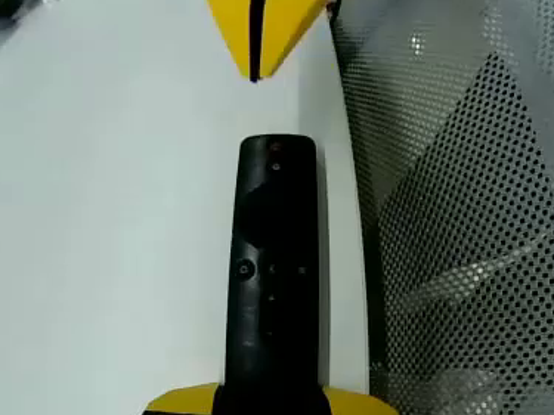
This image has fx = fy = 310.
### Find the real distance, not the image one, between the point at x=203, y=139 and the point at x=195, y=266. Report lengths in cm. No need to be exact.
The distance is about 7 centimeters.

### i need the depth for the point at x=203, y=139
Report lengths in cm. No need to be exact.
I'd estimate 17 centimeters.

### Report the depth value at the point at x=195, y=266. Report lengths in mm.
I'd say 143 millimeters.

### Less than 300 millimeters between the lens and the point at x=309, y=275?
Yes

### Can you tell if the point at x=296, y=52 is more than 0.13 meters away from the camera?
Yes

